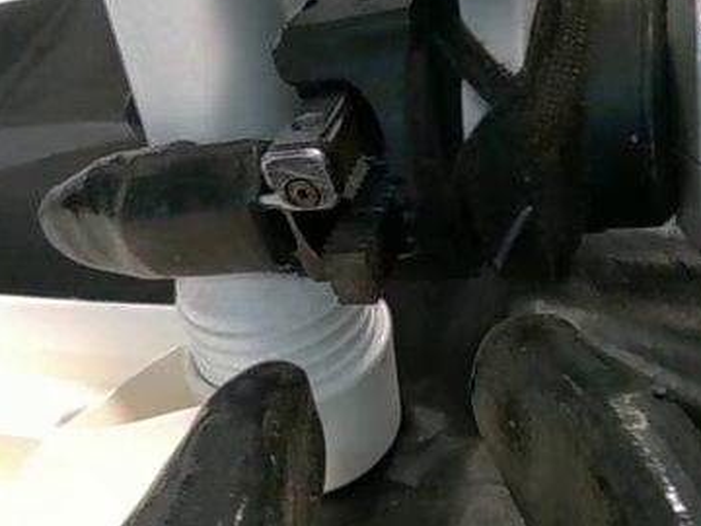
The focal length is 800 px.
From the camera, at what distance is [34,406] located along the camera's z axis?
0.219 metres

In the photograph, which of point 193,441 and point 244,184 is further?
point 244,184

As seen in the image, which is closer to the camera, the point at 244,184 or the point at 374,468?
the point at 244,184

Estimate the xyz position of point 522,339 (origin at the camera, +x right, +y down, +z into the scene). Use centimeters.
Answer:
(2.1, 0.9, 9.5)

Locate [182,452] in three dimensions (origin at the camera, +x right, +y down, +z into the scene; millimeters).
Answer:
(-16, 18, 75)

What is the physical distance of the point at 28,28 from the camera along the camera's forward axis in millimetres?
505

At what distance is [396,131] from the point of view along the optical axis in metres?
0.122

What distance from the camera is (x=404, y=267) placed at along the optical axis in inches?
5.28

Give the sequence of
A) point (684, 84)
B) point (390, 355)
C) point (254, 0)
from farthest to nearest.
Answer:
point (390, 355) → point (254, 0) → point (684, 84)

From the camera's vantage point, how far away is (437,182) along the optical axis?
0.124 meters

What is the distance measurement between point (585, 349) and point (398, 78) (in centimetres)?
5.2

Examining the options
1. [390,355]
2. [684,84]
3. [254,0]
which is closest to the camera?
[684,84]

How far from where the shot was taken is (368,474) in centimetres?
20.3

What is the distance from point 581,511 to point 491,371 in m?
0.029

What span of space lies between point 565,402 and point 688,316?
16.3 centimetres

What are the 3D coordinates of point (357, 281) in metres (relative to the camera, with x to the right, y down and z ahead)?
(0.001, 0.003, 0.126)

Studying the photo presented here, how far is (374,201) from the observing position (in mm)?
127

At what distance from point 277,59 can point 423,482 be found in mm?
114

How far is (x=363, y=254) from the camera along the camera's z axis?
124 millimetres

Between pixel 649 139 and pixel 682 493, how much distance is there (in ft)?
0.217

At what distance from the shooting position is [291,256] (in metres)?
0.135

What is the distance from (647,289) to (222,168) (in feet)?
0.491

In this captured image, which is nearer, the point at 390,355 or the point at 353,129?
the point at 353,129
